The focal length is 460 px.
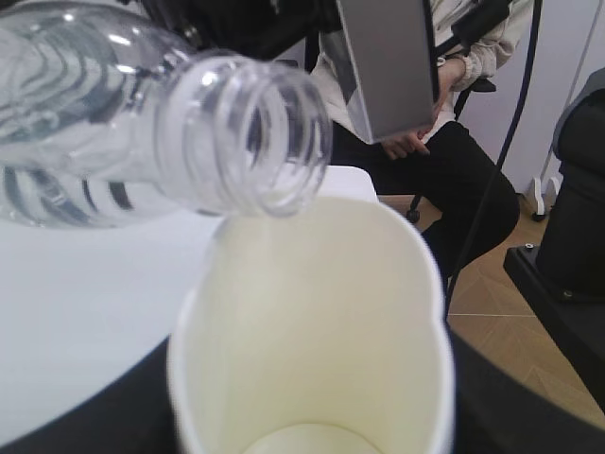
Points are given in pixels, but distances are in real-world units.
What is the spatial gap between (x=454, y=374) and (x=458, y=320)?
1358 mm

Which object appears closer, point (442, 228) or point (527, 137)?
point (442, 228)

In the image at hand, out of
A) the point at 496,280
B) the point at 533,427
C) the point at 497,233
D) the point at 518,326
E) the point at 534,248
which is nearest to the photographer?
the point at 533,427

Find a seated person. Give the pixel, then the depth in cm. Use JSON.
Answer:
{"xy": [445, 124], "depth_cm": 123.9}

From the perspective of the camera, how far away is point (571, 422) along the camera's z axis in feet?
0.22

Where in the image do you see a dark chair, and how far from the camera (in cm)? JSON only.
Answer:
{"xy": [568, 236], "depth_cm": 35.7}

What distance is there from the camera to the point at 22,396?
0.32 metres

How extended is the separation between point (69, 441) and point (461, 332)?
1357mm

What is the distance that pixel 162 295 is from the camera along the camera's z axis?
41.9 cm

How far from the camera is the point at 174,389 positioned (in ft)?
0.26

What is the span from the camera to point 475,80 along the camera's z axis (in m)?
1.34

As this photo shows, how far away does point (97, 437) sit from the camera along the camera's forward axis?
64mm

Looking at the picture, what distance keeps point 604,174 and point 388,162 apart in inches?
35.45

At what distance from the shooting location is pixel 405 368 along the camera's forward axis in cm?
10.8

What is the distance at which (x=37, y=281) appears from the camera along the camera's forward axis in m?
0.43

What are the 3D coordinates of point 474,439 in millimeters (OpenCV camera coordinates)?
(25, 33, 69)

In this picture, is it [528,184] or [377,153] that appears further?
[528,184]

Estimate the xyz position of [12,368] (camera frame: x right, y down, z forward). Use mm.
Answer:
(-212, 115, 343)
